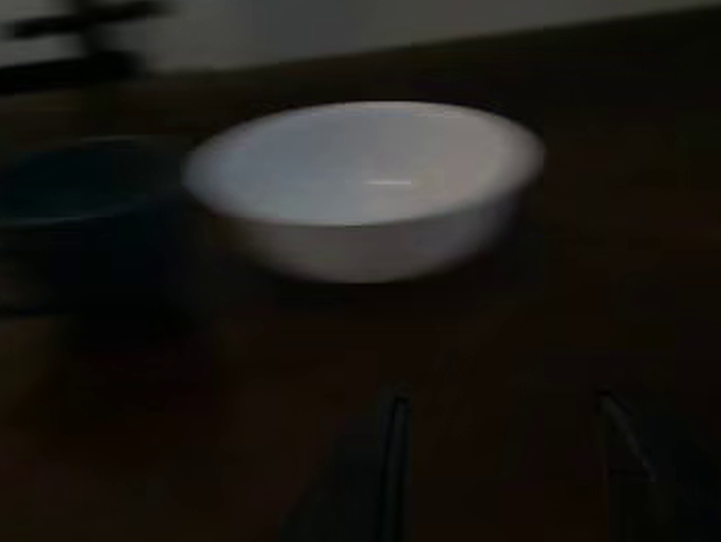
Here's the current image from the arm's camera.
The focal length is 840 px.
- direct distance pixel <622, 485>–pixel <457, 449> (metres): 0.19
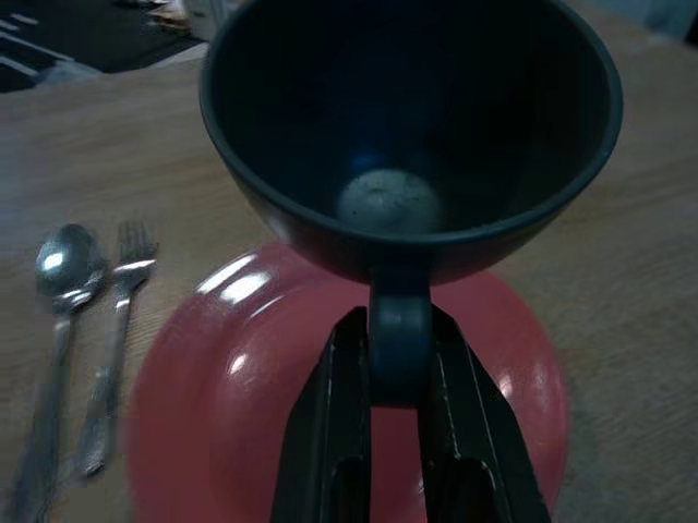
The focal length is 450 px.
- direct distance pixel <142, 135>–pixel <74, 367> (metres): 0.24
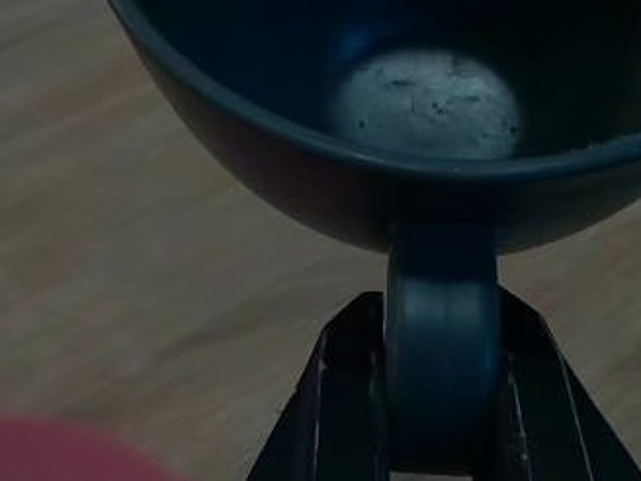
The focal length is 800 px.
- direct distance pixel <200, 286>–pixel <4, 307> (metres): 0.07
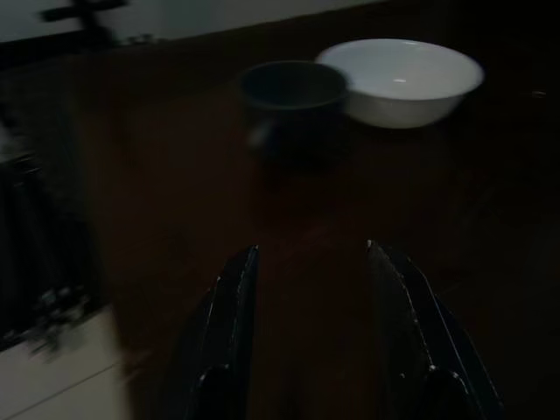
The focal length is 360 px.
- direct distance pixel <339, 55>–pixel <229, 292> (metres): 0.36
